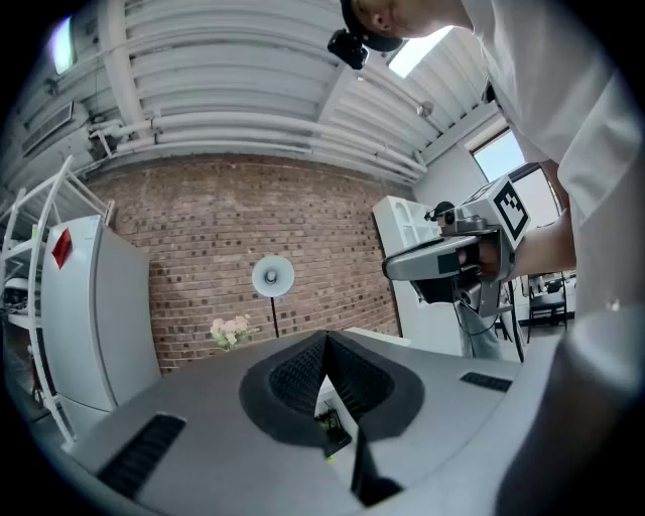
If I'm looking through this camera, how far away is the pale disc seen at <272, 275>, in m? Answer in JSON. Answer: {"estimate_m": 0.61}
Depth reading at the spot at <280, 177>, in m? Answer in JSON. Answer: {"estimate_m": 1.56}
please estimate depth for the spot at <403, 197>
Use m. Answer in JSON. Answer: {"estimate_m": 2.48}
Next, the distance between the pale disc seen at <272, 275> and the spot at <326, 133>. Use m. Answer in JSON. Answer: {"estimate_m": 1.68}
